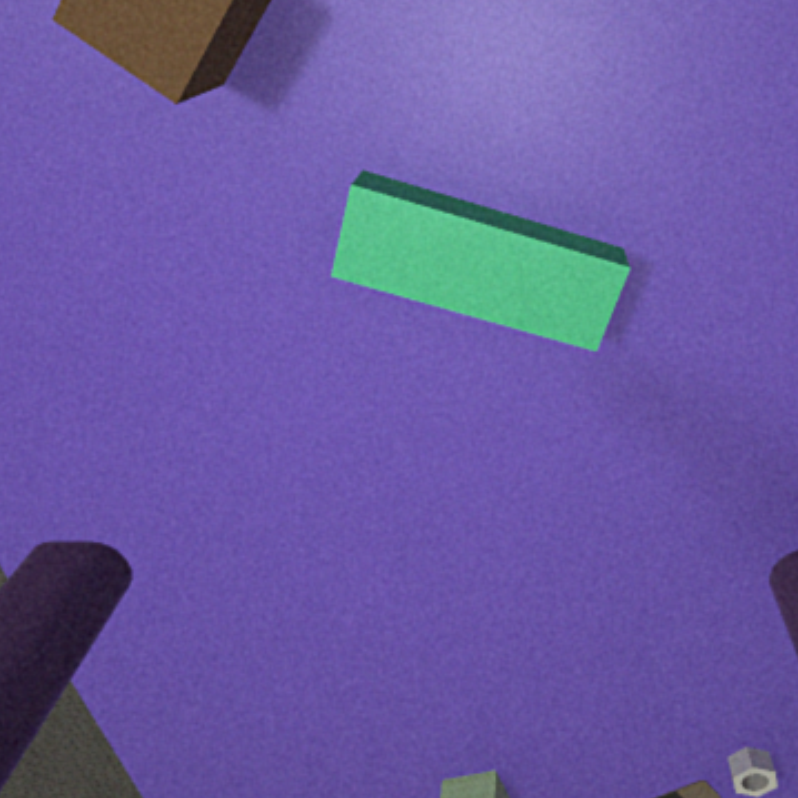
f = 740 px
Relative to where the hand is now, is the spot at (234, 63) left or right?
Left, judging by the image.
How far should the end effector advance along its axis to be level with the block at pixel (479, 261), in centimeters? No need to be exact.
14 cm more.
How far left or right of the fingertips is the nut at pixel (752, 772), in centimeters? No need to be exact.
That's 12 cm to the right.
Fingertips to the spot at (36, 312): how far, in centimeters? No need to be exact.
Distance is 23 cm.
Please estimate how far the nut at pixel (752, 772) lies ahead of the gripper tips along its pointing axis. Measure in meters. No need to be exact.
0.14 m ahead.
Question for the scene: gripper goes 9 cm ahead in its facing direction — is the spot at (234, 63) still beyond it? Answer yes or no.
Yes.
